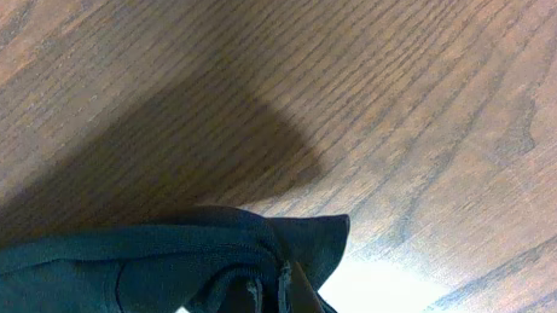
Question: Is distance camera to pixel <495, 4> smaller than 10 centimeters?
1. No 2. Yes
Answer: 1

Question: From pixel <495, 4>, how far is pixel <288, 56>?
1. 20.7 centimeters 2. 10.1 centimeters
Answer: 2

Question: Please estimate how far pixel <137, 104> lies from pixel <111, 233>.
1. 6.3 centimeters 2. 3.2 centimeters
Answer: 1

